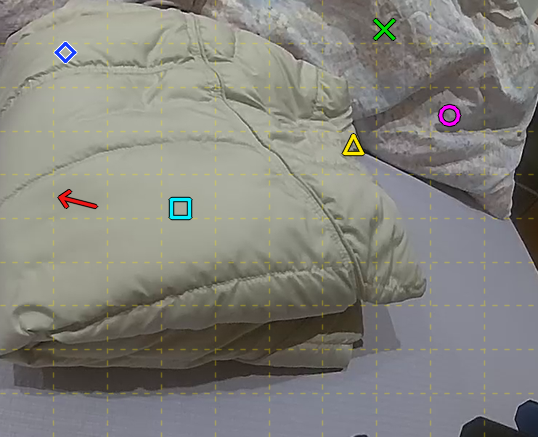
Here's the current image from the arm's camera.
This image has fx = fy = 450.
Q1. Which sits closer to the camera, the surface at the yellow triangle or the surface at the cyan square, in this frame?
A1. the surface at the cyan square

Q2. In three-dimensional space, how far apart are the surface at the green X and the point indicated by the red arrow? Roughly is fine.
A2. roughly 442 millimetres

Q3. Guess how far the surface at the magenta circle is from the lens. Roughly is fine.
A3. roughly 594 millimetres

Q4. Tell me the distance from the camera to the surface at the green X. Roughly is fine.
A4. roughly 503 millimetres

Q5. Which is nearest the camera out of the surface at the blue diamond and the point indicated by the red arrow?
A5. the point indicated by the red arrow

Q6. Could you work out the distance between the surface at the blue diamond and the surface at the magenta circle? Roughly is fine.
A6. roughly 506 millimetres

